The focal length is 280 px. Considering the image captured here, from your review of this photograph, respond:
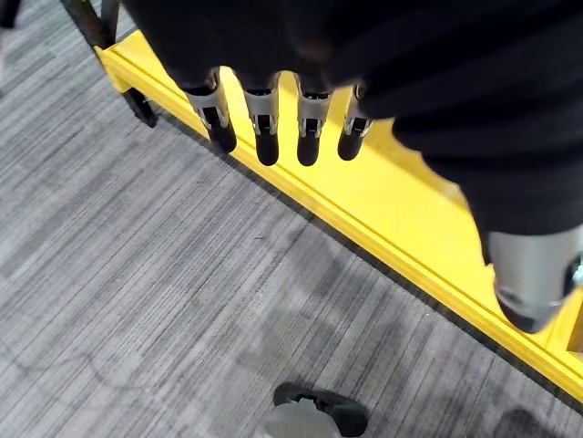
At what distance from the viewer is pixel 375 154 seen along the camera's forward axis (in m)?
0.50

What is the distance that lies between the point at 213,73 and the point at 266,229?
22.04 inches

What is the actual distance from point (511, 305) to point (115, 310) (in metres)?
0.66

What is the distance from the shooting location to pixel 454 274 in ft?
1.47

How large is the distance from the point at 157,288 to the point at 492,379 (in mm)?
718

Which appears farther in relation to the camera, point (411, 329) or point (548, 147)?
point (411, 329)

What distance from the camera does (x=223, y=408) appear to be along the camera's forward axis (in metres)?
0.55

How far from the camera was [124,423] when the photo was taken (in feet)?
1.74

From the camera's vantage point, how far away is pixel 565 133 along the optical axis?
0.06 m

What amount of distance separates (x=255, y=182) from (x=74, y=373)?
0.53 m

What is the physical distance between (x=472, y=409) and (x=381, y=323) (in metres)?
0.24

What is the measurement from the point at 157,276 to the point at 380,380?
0.51 metres

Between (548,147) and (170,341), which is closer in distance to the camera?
(548,147)

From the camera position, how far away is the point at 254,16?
6.3cm

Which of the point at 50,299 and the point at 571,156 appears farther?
the point at 50,299

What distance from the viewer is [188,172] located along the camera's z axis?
669 millimetres

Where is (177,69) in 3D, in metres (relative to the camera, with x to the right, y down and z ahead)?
(-0.034, -0.047, 0.082)

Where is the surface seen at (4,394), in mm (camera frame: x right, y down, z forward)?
(-552, 301, 526)

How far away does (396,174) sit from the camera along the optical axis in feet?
1.61

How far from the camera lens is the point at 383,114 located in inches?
3.32

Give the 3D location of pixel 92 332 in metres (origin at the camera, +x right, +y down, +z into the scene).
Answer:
(-0.404, 0.193, 0.565)
